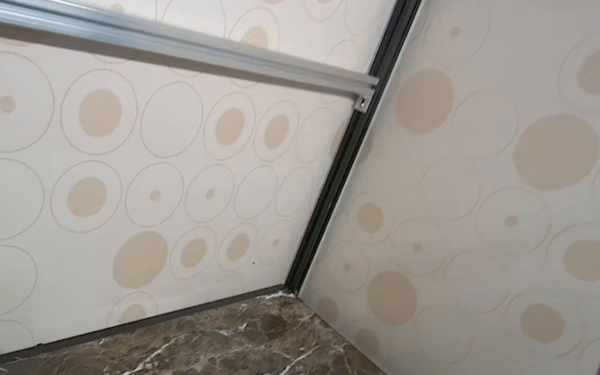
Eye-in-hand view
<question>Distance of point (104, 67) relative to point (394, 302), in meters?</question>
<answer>0.677</answer>
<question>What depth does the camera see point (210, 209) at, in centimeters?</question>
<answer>75.7</answer>
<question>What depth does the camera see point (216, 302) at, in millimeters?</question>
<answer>832</answer>
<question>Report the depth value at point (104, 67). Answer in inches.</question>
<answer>20.4</answer>
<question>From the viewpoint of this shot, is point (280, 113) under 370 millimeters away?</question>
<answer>No</answer>
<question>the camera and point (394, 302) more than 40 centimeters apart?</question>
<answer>Yes</answer>
